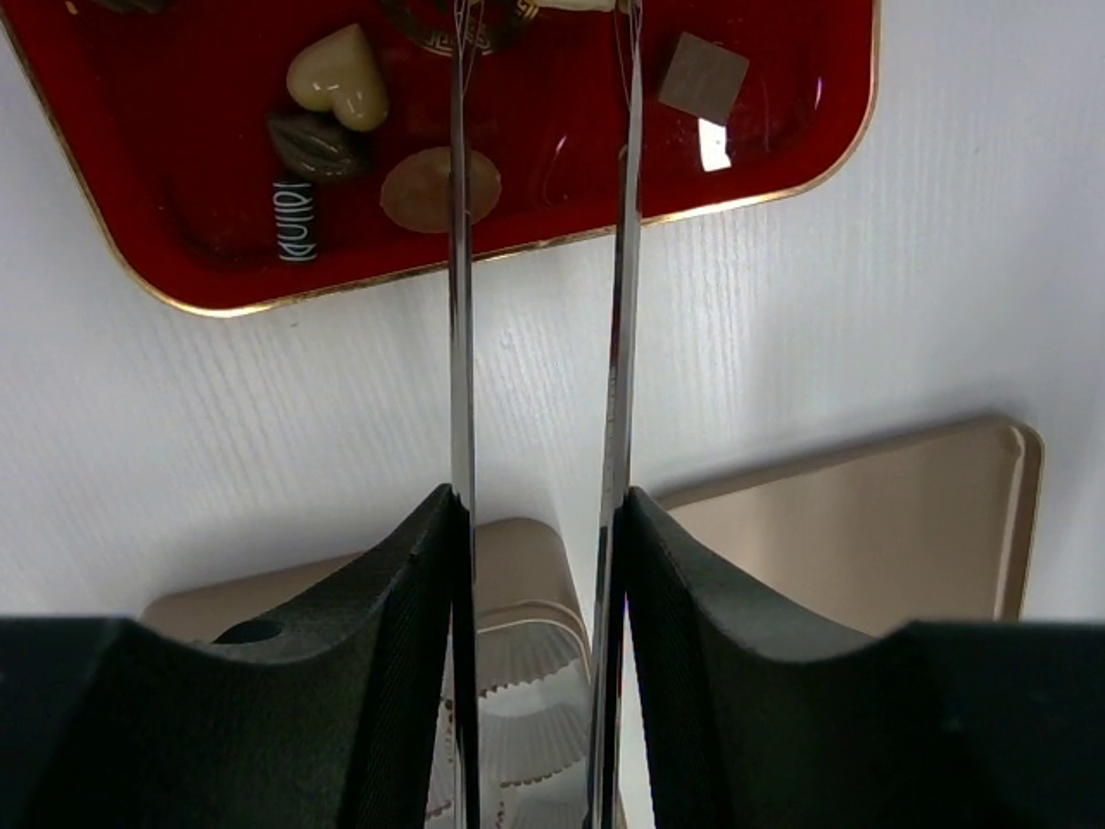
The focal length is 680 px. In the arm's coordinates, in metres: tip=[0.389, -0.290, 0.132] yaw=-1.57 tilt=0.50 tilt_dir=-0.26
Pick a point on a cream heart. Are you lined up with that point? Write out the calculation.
Cream heart: pixel (337, 78)
Going straight down, the gripper lands at: (498, 349)
Offset right in the picture ≈ -0.046 m
Offset up in the picture ≈ 0.089 m
Picture right, in the arm's axes = (cos(yaw), sin(yaw)) = (cos(-1.57), sin(-1.57)) = (0.001, -1.000)
Picture up, in the arm's axes = (-sin(yaw), cos(yaw)) = (1.000, 0.001)
Move = offset right × picture right + offset up × picture up = -0.046 × (0.001, -1.000) + 0.089 × (1.000, 0.001) = (0.089, 0.046) m
New position = tip + move = (0.389, -0.290) + (0.089, 0.046) = (0.478, -0.244) m
Distance to move = √(0.089² + 0.046²) = 0.100 m
Lined up (within 0.02 m)? 0.100 ≥ 0.02, so no
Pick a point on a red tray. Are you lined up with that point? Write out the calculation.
Red tray: pixel (777, 140)
Going straight down, the gripper lands at: (498, 349)
Offset right in the picture ≈ 0.096 m
Offset up in the picture ≈ 0.073 m
Picture right, in the arm's axes = (cos(yaw), sin(yaw)) = (cos(-1.57), sin(-1.57)) = (0.001, -1.000)
Picture up, in the arm's axes = (-sin(yaw), cos(yaw)) = (1.000, 0.001)
Move = offset right × picture right + offset up × picture up = 0.096 × (0.001, -1.000) + 0.073 × (1.000, 0.001) = (0.073, -0.096) m
New position = tip + move = (0.389, -0.290) + (0.073, -0.096) = (0.462, -0.386) m
Distance to move = √(0.073² + (-0.096)²) = 0.121 m
Lined up (within 0.02 m)? 0.121 ≥ 0.02, so no
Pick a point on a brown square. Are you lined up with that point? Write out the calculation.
Brown square: pixel (703, 78)
Going straight down, the gripper lands at: (498, 349)
Offset right in the picture ≈ 0.062 m
Offset up in the picture ≈ 0.090 m
Picture right, in the arm's axes = (cos(yaw), sin(yaw)) = (cos(-1.57), sin(-1.57)) = (0.001, -1.000)
Picture up, in the arm's axes = (-sin(yaw), cos(yaw)) = (1.000, 0.001)
Move = offset right × picture right + offset up × picture up = 0.062 × (0.001, -1.000) + 0.090 × (1.000, 0.001) = (0.090, -0.062) m
New position = tip + move = (0.389, -0.290) + (0.090, -0.062) = (0.479, -0.352) m
Distance to move = √(0.090² + (-0.062)²) = 0.109 m
Lined up (within 0.02 m)? 0.109 ≥ 0.02, so no
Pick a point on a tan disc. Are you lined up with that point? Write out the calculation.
Tan disc: pixel (441, 189)
Going straight down, the gripper lands at: (498, 349)
Offset right in the picture ≈ -0.018 m
Offset up in the picture ≈ 0.058 m
Picture right, in the arm's axes = (cos(yaw), sin(yaw)) = (cos(-1.57), sin(-1.57)) = (0.001, -1.000)
Picture up, in the arm's axes = (-sin(yaw), cos(yaw)) = (1.000, 0.001)
Move = offset right × picture right + offset up × picture up = -0.018 × (0.001, -1.000) + 0.058 × (1.000, 0.001) = (0.058, 0.018) m
New position = tip + move = (0.389, -0.290) + (0.058, 0.018) = (0.447, -0.272) m
Distance to move = √(0.058² + 0.018²) = 0.061 m
Lined up (within 0.02 m)? 0.061 ≥ 0.02, so no
